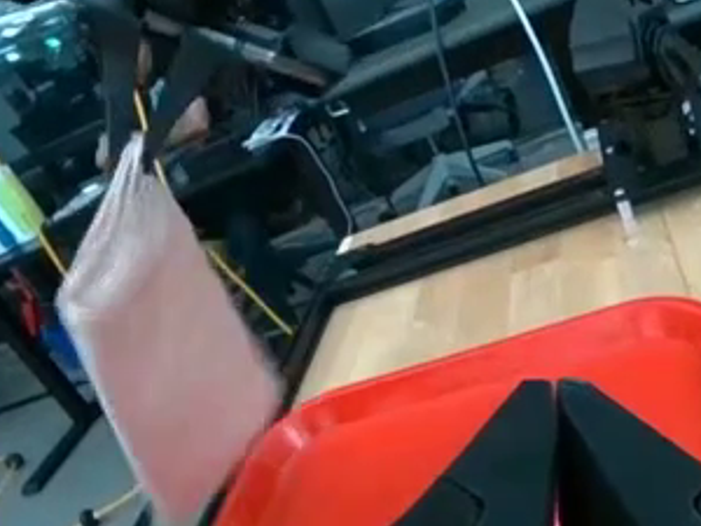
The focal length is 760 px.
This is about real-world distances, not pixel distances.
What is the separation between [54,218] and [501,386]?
191.9 cm

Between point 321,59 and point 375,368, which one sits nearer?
point 321,59

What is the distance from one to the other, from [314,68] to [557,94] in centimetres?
62.4

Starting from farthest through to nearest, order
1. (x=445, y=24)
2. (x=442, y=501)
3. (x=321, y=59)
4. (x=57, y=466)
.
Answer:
(x=57, y=466)
(x=445, y=24)
(x=321, y=59)
(x=442, y=501)

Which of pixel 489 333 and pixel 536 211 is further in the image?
pixel 536 211

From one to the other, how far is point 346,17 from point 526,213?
22.53 inches

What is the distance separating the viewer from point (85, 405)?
9.701 feet

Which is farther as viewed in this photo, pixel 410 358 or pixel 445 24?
pixel 445 24

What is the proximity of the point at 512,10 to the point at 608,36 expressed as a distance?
1.292 ft

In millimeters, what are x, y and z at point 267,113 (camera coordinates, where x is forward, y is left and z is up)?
(2132, 217, 407)

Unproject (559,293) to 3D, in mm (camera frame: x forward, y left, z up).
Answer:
(600, -171, -25)

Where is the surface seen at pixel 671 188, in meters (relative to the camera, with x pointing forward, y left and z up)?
(0.639, -0.284, 0.067)

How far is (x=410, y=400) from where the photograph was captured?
562 mm

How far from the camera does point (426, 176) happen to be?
3059 millimetres

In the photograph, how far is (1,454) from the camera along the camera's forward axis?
3.074 meters

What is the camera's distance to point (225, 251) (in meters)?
2.319

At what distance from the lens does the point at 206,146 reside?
6.763 feet

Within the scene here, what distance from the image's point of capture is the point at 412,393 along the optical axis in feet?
1.840

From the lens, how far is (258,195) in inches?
88.93

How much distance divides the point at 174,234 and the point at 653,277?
0.363 metres

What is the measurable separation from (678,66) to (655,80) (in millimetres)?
23

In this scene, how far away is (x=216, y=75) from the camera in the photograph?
1.285 ft

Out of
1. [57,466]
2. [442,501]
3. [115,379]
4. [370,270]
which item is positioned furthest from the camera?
[57,466]
